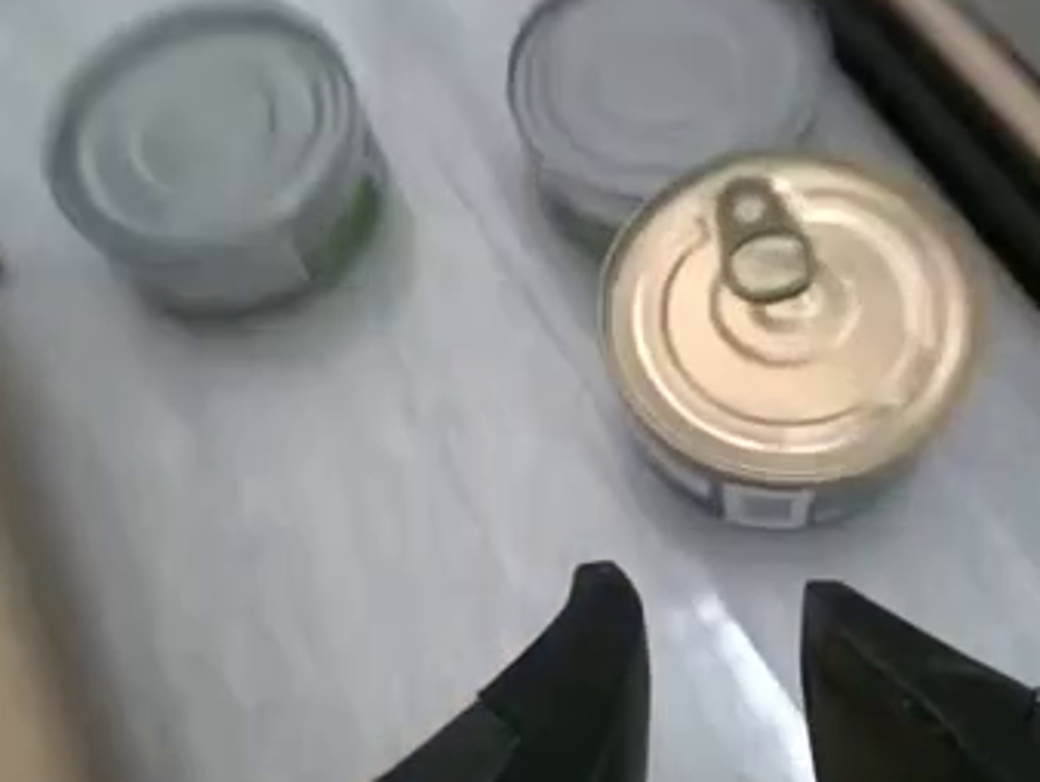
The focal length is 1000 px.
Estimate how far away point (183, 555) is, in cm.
25.6
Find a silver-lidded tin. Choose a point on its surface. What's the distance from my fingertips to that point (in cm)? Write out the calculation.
Where the fingertips would meet: at (725, 614), depth: about 10.9 cm
Silver-lidded tin: at (210, 152), depth: about 26.8 cm
Ahead = object depth - fingertip depth = 26.8 - 10.9 = 15.9 cm
Right of the fingertips: about -12.3 cm
Down from the fingertips: about -9.7 cm
Total distance = sqrt(ahead^2 + right^2 + down^2) = sqrt(15.9^2 + (-12.3)^2 + (-9.7)^2) = 22.3 cm
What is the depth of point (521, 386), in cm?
26.7
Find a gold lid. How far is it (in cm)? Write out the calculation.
Position in the image: (786, 281)
Edge pixels: (604, 318), (973, 318)
Apparent size = 973 - 604 = 369 px
Physical size: about 7.9 cm
Depth = focal length * physical size / apparent size = 1000 * 7.9 / 369 = 21.4 cm
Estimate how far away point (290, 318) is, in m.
0.282
